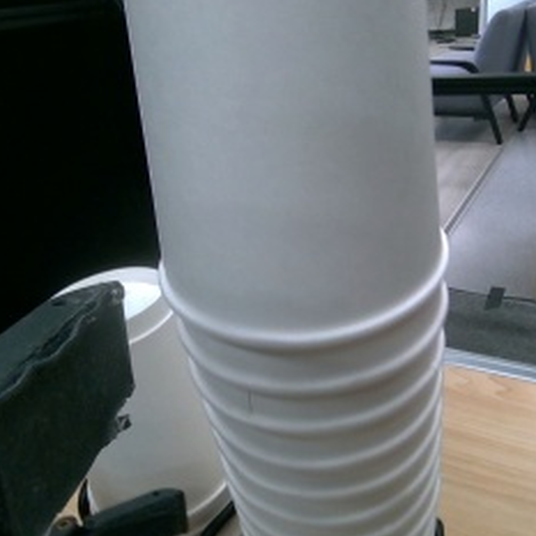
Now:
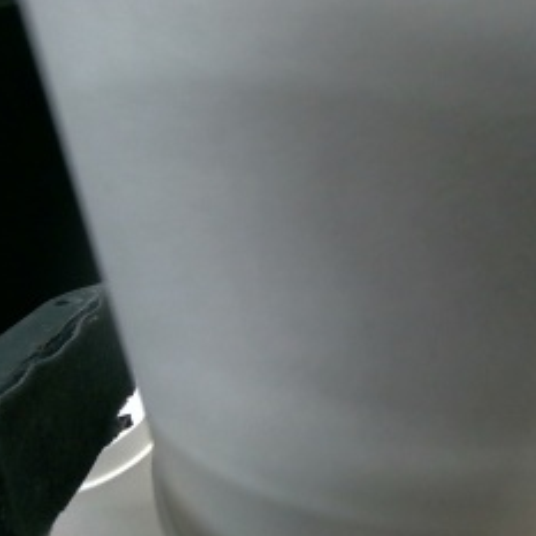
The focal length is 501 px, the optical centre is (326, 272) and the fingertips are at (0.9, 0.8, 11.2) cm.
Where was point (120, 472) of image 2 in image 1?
[149, 334]
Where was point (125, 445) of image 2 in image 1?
[151, 313]
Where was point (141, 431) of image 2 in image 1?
[164, 303]
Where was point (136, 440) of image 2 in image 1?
[161, 308]
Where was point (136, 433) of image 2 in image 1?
[160, 303]
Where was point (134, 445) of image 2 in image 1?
[159, 312]
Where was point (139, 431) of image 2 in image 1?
[161, 302]
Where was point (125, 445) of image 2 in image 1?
[151, 313]
